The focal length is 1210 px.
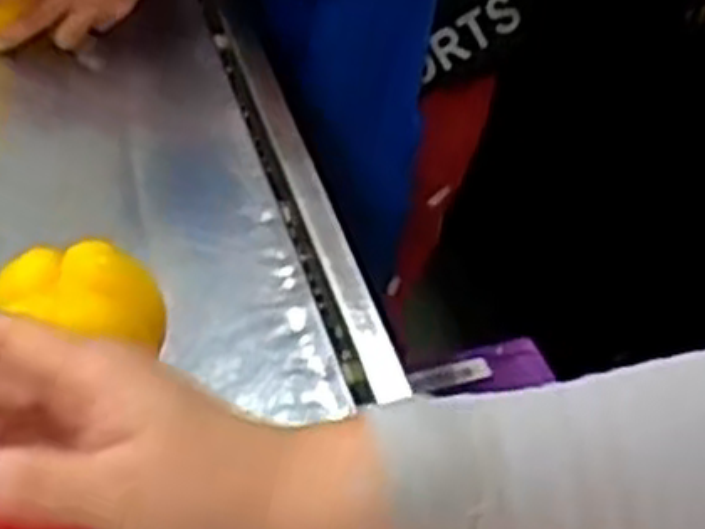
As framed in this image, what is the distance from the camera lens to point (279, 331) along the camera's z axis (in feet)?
2.288

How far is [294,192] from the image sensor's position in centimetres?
75.1

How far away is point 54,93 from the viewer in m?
0.863

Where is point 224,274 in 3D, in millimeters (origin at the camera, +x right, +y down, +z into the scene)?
(-79, 6, 740)

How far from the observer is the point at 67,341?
0.397 metres

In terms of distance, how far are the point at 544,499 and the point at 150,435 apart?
13.0 cm

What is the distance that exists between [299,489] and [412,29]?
0.579m

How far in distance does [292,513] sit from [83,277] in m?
0.252

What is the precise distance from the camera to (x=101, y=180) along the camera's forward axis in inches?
31.38

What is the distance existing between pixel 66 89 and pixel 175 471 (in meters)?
0.550

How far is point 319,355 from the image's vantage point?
0.688 metres

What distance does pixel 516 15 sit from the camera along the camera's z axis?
944 mm

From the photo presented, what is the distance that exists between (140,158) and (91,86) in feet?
0.310

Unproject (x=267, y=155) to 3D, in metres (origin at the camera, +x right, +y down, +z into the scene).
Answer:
(-0.056, -0.071, 0.793)

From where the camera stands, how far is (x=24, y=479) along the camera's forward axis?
1.204ft

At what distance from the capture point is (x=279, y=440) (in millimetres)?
405

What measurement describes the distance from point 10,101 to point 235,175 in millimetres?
187

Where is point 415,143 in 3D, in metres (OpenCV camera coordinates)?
(0.050, -0.099, 1.010)
